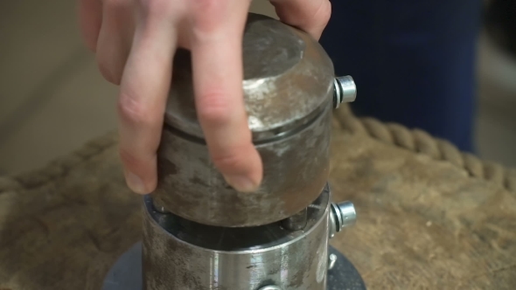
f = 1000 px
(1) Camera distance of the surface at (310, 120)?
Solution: around 0.42m
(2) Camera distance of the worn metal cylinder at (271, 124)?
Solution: around 0.40m
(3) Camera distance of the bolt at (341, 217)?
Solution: around 0.50m
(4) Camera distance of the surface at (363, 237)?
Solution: around 0.59m
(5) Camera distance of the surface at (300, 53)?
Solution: around 0.42m
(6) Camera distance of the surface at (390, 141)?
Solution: around 0.67m
